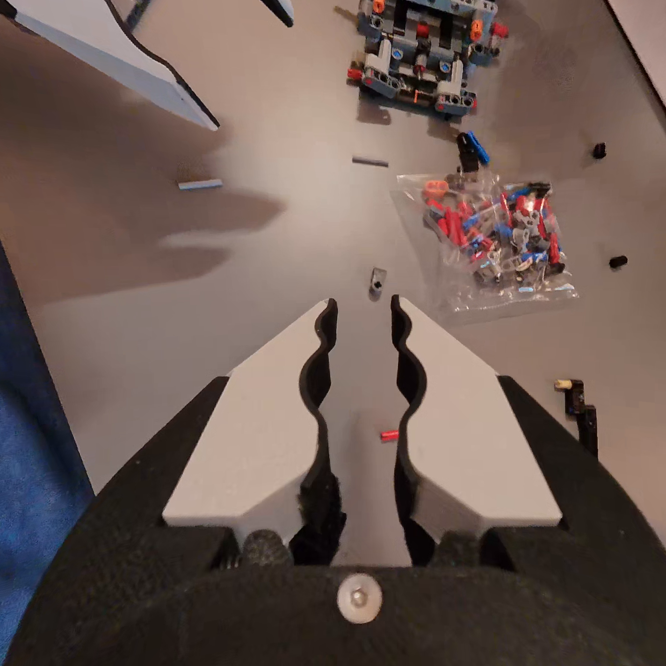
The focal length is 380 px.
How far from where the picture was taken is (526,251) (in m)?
0.236

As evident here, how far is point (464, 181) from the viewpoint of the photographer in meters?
0.240

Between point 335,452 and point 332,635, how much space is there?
0.567 ft

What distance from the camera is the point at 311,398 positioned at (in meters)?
0.098

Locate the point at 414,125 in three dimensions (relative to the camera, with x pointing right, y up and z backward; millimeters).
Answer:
(57, 139, -250)

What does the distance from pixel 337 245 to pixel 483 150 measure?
0.398ft

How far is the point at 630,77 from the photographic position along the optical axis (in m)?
0.273

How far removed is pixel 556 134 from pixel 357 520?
0.293 meters

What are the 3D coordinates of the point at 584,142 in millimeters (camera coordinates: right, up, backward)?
(186, 139, -261)

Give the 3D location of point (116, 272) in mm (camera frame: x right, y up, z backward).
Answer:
(-117, 33, -219)

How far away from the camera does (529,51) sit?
0.267m

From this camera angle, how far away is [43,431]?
0.705 feet

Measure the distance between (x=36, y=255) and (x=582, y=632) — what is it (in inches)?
10.49

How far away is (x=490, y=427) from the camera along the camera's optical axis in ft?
0.252

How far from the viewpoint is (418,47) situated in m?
0.235

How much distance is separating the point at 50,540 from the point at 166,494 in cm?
19.6

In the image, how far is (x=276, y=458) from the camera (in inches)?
2.90
